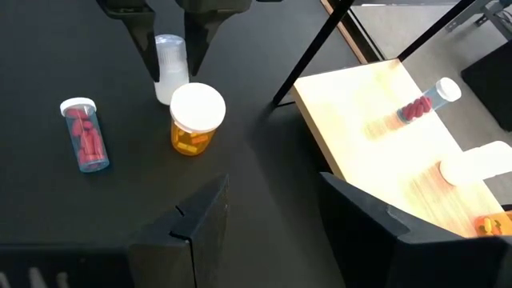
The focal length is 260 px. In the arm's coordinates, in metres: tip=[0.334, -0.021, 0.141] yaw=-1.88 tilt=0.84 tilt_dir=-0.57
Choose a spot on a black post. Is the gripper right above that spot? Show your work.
Black post: pixel (334, 18)
Where the gripper would land: (220, 231)
Gap right in the image ≈ 0.064 m
Gap up in the image ≈ 0.153 m
Image right, in the arm's axes = (cos(yaw), sin(yaw)) = (cos(-1.88), sin(-1.88)) = (-0.304, -0.953)
Image up, in the arm's axes = (-sin(yaw), cos(yaw)) = (0.953, -0.304)
Move = gap right * image right + gap up * image up = 0.064 * (-0.304, -0.953) + 0.153 * (0.953, -0.304) = (0.126, -0.108) m
Target = tip + move = (0.334, -0.021) + (0.126, -0.108) = (0.460, -0.129) m
Length of the move = sqrt(0.126^2 + (-0.108)^2) = 0.166 m
Lined up (within 0.02 m)? 0.166 >= 0.02, so no
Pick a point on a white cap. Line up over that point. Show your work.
White cap: pixel (198, 105)
Where the gripper would land: (220, 231)
Gap right in the image ≈ -0.036 m
Gap up in the image ≈ 0.088 m
Image right, in the arm's axes = (cos(yaw), sin(yaw)) = (cos(-1.88), sin(-1.88)) = (-0.304, -0.953)
Image up, in the arm's axes = (-sin(yaw), cos(yaw)) = (0.953, -0.304)
Move = gap right * image right + gap up * image up = -0.036 * (-0.304, -0.953) + 0.088 * (0.953, -0.304) = (0.095, 0.008) m
Target = tip + move = (0.334, -0.021) + (0.095, 0.008) = (0.429, -0.013) m
Length of the move = sqrt(0.095^2 + 0.008^2) = 0.095 m
Already lined up (within 0.02 m)? 0.095 >= 0.02, so no
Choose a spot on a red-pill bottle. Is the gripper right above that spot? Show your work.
Red-pill bottle: pixel (77, 107)
Where the gripper would land: (220, 231)
Gap right in the image ≈ -0.136 m
Gap up in the image ≈ 0.093 m
Image right, in the arm's axes = (cos(yaw), sin(yaw)) = (cos(-1.88), sin(-1.88)) = (-0.304, -0.953)
Image up, in the arm's axes = (-sin(yaw), cos(yaw)) = (0.953, -0.304)
Move = gap right * image right + gap up * image up = -0.136 * (-0.304, -0.953) + 0.093 * (0.953, -0.304) = (0.130, 0.101) m
Target = tip + move = (0.334, -0.021) + (0.130, 0.101) = (0.464, 0.080) m
Length of the move = sqrt(0.130^2 + 0.101^2) = 0.165 m
Lined up (within 0.02 m)? 0.165 >= 0.02, so no
